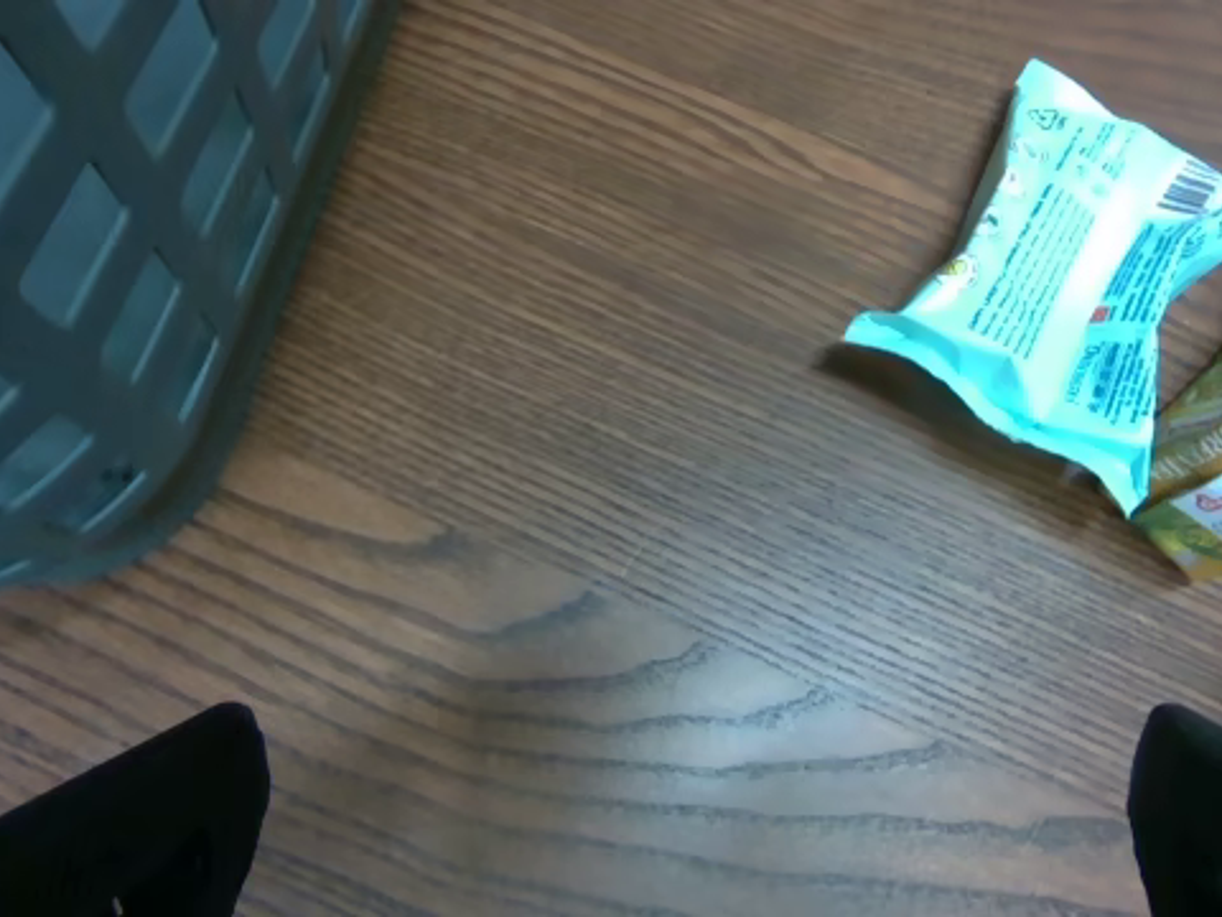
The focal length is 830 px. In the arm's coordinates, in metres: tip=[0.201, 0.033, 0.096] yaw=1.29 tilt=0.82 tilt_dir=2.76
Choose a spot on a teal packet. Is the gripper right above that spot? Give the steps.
Teal packet: pixel (1108, 217)
Spot straight below the gripper: (629, 762)
Offset right in the picture ~ 0.129 m
Offset up in the picture ~ 0.145 m
Picture right, in the arm's axes = (cos(yaw), sin(yaw)) = (cos(1.29), sin(1.29)) = (0.277, 0.961)
Picture up, in the arm's axes = (-sin(yaw), cos(yaw)) = (-0.961, 0.277)
Move = offset right * picture right + offset up * picture up = 0.129 * (0.277, 0.961) + 0.145 * (-0.961, 0.277) = (-0.104, 0.164) m
New position = tip + move = (0.201, 0.033) + (-0.104, 0.164) = (0.097, 0.197) m
Length of the move = sqrt((-0.104)**2 + 0.164**2) = 0.194 m
Lined up (within 0.02 m)? 0.194 >= 0.02, so no
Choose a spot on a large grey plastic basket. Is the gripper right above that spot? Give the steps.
Large grey plastic basket: pixel (108, 136)
Spot straight below the gripper: (629, 762)
Offset right in the picture ~ -0.085 m
Offset up in the picture ~ 0.085 m
Picture right, in the arm's axes = (cos(yaw), sin(yaw)) = (cos(1.29), sin(1.29)) = (0.277, 0.961)
Picture up, in the arm's axes = (-sin(yaw), cos(yaw)) = (-0.961, 0.277)
Move = offset right * picture right + offset up * picture up = -0.085 * (0.277, 0.961) + 0.085 * (-0.961, 0.277) = (-0.105, -0.058) m
New position = tip + move = (0.201, 0.033) + (-0.105, -0.058) = (0.096, -0.025) m
Length of the move = sqrt((-0.105)**2 + (-0.058)**2) = 0.120 m
Lined up (within 0.02 m)? 0.120 >= 0.02, so no
